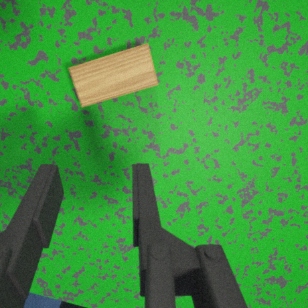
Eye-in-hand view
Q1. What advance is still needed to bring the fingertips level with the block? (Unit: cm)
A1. 9.3

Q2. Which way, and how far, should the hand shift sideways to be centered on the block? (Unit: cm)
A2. right: 0.4

